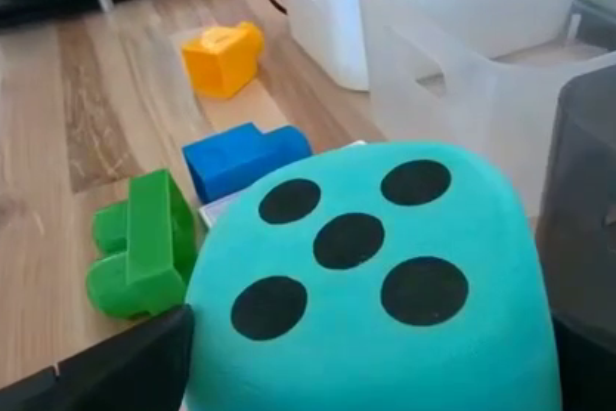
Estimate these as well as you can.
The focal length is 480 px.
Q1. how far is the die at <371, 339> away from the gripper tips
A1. About 13 millimeters.

